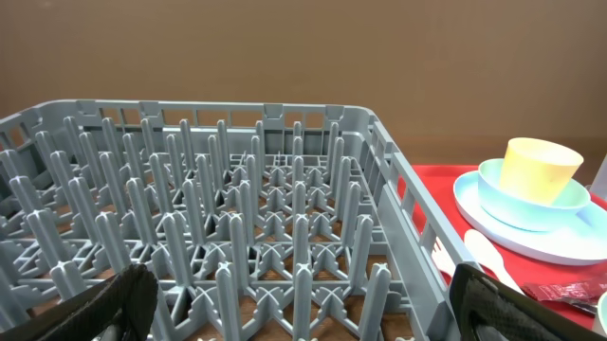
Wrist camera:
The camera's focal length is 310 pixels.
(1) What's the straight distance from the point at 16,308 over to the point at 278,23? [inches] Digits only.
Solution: 19.4
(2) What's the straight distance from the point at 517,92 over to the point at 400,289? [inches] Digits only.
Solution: 21.1
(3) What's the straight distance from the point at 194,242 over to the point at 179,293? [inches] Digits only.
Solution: 2.3
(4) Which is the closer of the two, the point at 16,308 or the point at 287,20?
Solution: point at 16,308
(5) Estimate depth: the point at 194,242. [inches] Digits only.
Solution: 12.5
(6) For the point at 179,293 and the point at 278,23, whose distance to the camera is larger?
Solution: point at 278,23
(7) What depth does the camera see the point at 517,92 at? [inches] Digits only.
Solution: 23.8
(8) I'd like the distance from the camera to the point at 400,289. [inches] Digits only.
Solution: 11.1
